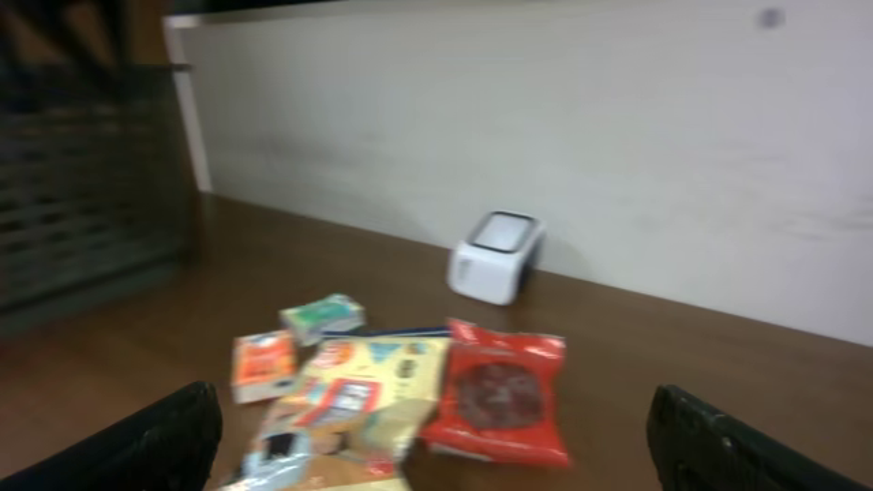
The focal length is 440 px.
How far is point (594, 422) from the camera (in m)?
0.38
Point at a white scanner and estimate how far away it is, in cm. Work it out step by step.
Location: (493, 259)
Edges: (461, 243), (530, 267)
Size in the image = sqrt((530 - 461)**2 + (267 - 243)**2) = 73 px
Real size ~ 9.7 cm
Distance = focal length * real size / size in the image = 440 * 9.7 / 73 = 58.5 cm
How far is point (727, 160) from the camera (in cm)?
51.8
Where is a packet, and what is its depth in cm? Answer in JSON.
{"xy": [334, 437], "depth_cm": 28.4}
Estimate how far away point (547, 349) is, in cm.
42.1
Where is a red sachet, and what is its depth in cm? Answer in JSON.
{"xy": [493, 424], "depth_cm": 33.5}
